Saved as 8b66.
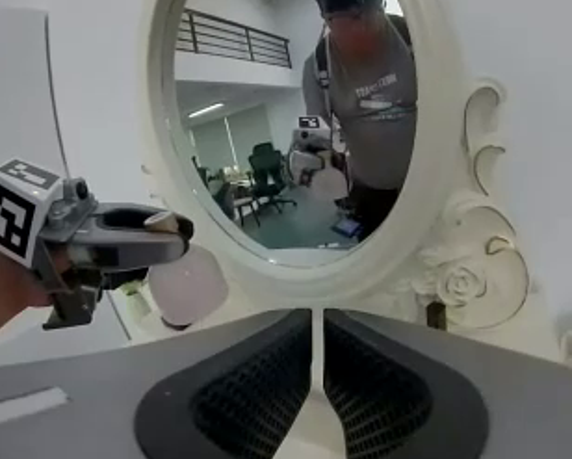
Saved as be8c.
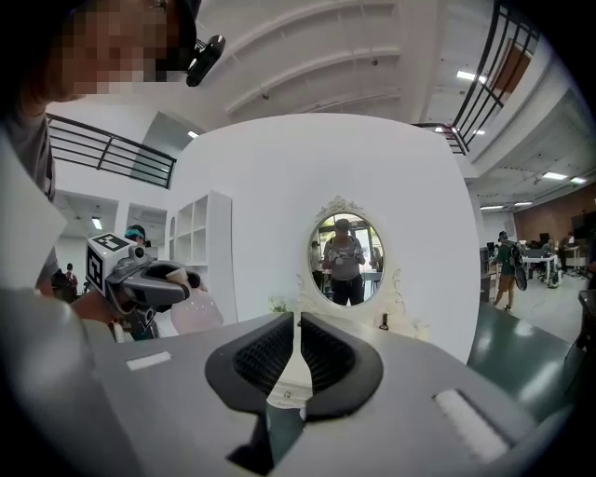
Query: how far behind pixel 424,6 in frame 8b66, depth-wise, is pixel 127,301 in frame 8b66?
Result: roughly 0.497 meters
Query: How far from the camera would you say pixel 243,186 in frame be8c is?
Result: roughly 1.264 meters
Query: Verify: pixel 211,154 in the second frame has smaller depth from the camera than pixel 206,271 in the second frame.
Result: nope
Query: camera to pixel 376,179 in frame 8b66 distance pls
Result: roughly 0.368 meters
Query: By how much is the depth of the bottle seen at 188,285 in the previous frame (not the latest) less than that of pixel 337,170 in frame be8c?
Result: 0.616 meters
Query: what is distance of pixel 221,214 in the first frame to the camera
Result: roughly 0.576 meters
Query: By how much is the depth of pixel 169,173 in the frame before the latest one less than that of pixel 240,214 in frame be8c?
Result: 0.696 meters
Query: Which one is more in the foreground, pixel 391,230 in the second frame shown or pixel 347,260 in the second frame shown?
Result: pixel 391,230 in the second frame shown
